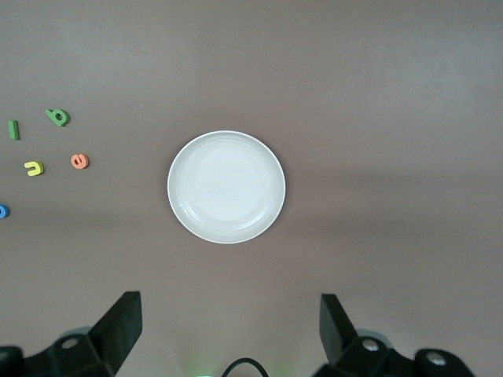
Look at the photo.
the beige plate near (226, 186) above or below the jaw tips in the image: above
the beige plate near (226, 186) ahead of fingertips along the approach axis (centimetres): 37
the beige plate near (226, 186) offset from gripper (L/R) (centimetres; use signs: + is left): 3
